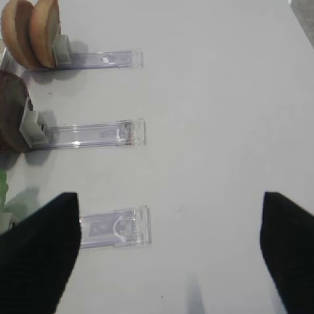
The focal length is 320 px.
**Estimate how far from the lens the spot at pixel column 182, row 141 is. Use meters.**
It's about 0.400 meters away.

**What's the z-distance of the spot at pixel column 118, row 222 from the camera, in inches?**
I'd estimate 13.4 inches.

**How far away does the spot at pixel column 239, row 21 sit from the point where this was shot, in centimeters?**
That's 55.2 centimeters.

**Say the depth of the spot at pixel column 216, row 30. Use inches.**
About 21.2 inches.

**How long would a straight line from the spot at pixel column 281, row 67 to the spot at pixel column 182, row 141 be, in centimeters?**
Around 21.0 centimeters.

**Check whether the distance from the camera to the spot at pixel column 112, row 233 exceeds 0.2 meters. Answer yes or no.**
Yes.

